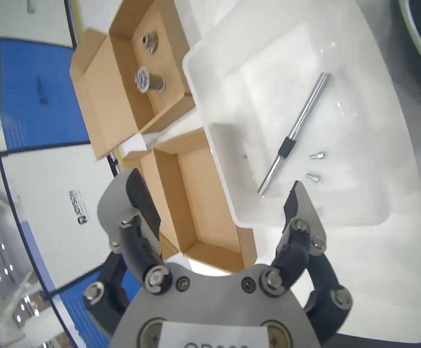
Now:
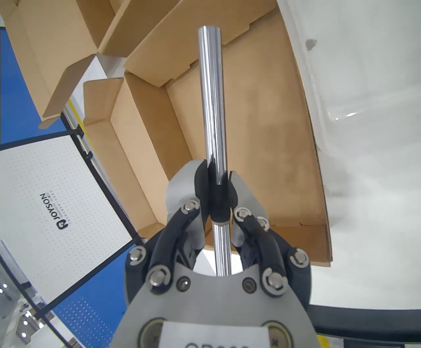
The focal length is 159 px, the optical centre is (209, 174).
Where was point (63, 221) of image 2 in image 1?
[84, 217]
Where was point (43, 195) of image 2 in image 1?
[71, 191]
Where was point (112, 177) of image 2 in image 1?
hidden
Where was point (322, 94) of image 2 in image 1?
[252, 182]
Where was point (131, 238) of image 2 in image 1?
hidden
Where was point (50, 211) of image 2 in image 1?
[75, 206]
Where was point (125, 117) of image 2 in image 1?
[150, 164]
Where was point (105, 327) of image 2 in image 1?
hidden
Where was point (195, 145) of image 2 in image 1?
[190, 190]
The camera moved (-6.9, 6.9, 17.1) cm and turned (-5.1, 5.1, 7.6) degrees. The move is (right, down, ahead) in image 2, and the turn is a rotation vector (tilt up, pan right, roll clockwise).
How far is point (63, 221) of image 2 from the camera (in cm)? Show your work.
In image 1: (84, 217)
Lens distortion: too large to triangulate
Estimated depth ≈ 142.7 cm
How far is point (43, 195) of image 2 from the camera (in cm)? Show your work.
In image 1: (71, 191)
Lens distortion: too large to triangulate
Estimated depth ≈ 138.1 cm
